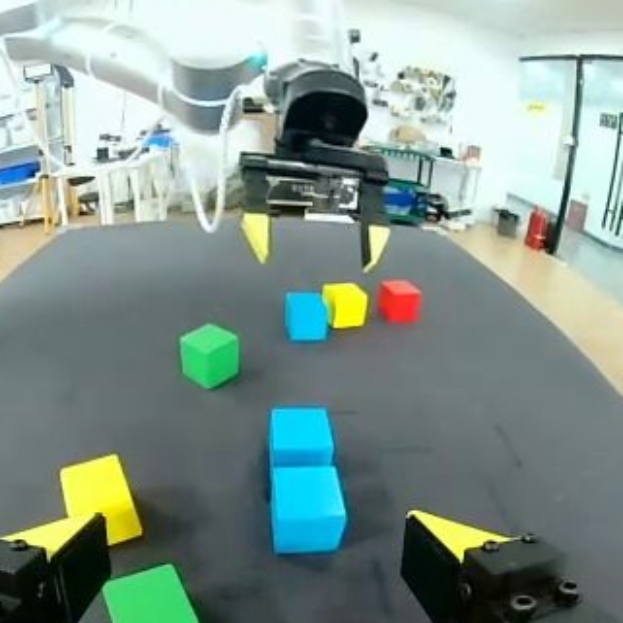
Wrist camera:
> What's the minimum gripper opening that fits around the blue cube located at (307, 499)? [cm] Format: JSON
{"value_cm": 3.1}
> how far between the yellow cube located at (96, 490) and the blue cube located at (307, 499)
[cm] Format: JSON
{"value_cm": 9.4}
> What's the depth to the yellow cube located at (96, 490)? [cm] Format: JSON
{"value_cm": 16.6}
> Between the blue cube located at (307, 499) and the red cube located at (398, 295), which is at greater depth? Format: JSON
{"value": "red cube"}
